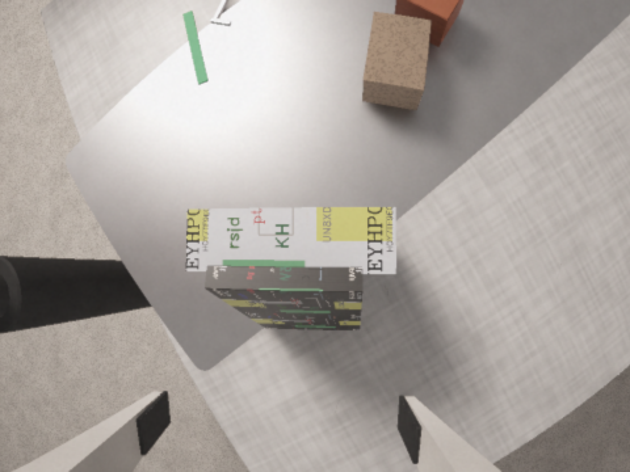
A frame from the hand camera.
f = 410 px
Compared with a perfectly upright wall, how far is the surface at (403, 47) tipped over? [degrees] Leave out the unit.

90

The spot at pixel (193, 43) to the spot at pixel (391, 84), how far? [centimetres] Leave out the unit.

21.0

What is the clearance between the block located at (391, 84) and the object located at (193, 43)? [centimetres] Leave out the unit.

15.0

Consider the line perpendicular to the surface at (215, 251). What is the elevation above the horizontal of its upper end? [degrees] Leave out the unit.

90

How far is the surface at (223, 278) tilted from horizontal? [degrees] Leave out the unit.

16

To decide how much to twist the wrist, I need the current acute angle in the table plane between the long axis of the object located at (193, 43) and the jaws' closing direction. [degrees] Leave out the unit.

73

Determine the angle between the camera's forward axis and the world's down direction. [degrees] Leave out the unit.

7

